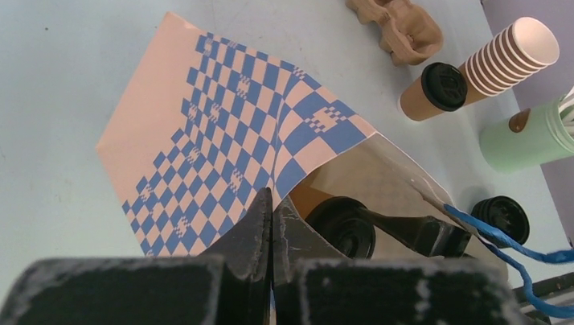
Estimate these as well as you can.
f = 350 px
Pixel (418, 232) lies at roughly 209mm from the camera.
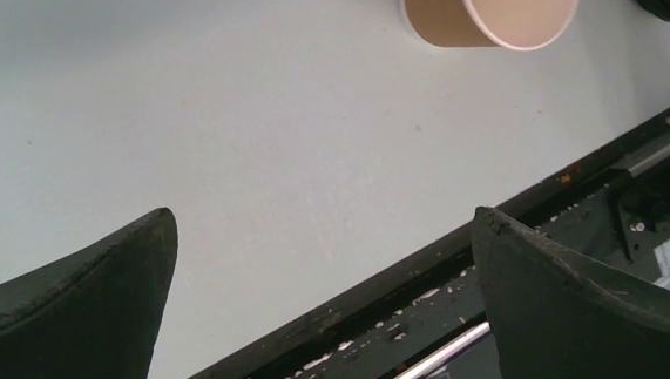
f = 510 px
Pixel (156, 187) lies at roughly 312mm from the camera.
